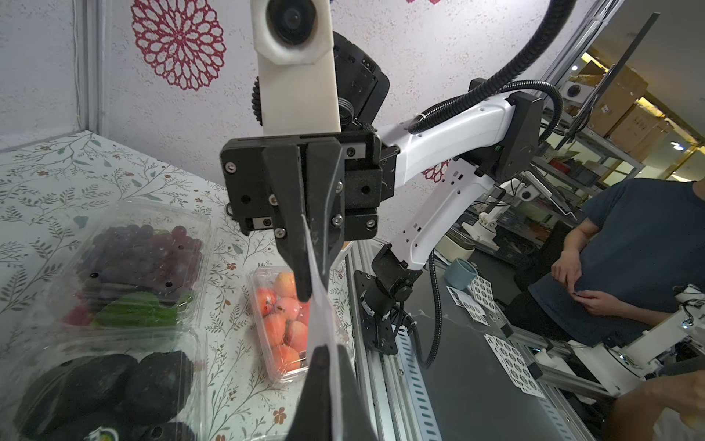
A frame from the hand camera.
- When you look at this photo, can you tell me which of the two, the spot at pixel x=416, y=125 or the spot at pixel x=470, y=167, is positioned farther away from the camera that took it?
- The spot at pixel x=470, y=167 is further.
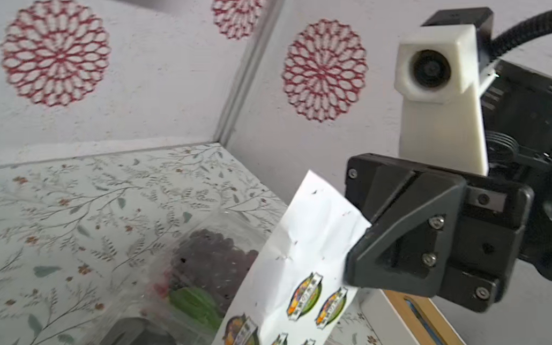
- When you look at this photo, can you tell me which of the two, the spot at pixel x=200, y=299 or the spot at pixel x=317, y=96, is positioned farther away from the camera that took it?
- The spot at pixel x=317, y=96 is further.
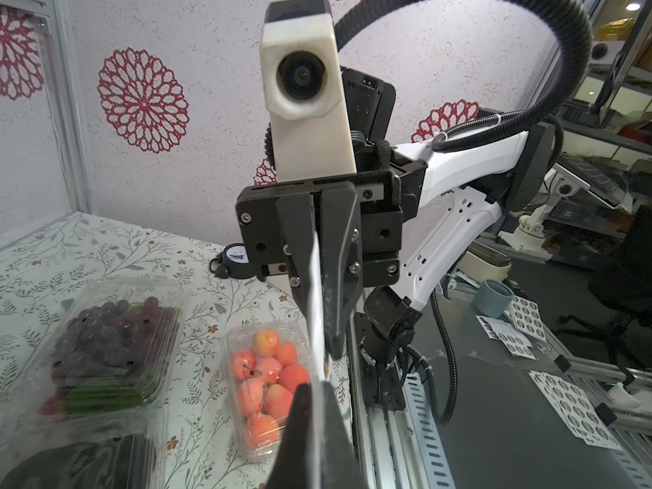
- When you look at this photo, can you tell me which of the two, the spot at pixel x=106, y=70 or the spot at pixel x=29, y=289, is positioned farther away from the camera that took it?
- The spot at pixel x=106, y=70 is further.
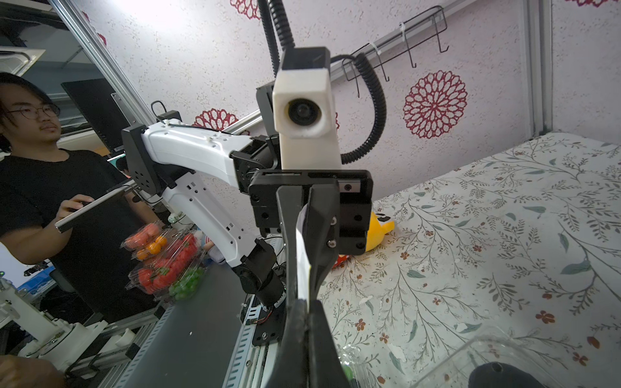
- When you look at this photo, can you tell me which of the two, the spot at pixel x=116, y=251 or the spot at pixel x=115, y=371, is positioned farther away from the camera that took it?
- The spot at pixel x=116, y=251 is further.
